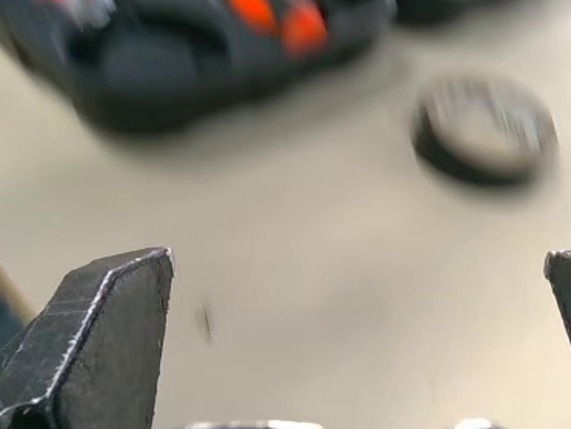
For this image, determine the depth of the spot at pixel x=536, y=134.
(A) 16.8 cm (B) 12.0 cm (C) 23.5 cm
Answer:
C
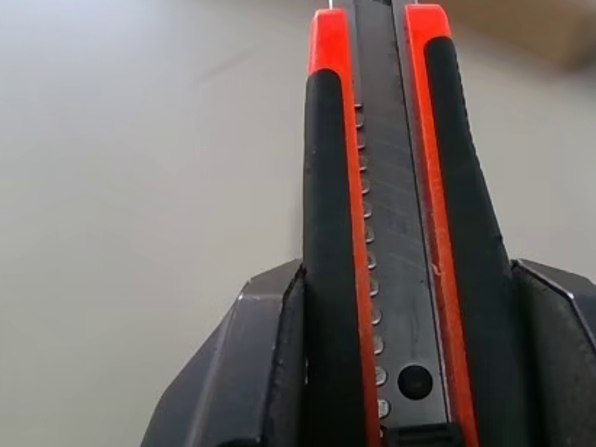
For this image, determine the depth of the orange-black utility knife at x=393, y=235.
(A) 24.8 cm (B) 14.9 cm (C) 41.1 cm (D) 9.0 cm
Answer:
D
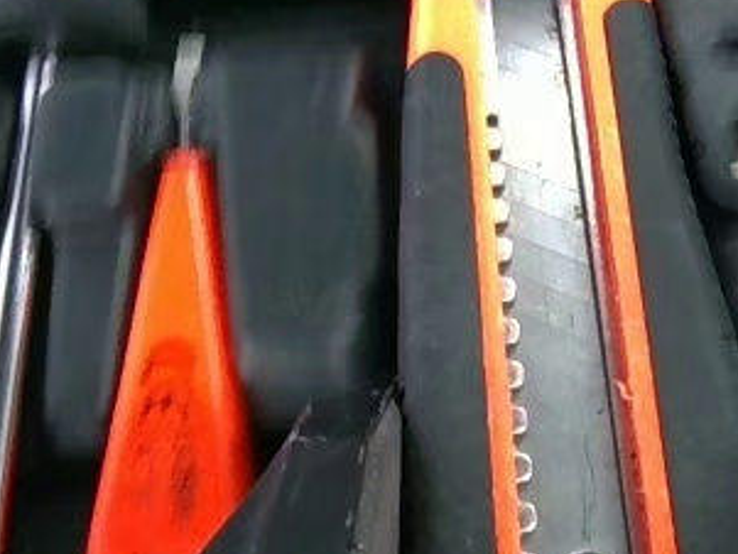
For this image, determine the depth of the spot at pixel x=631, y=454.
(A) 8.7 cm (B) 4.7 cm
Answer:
A
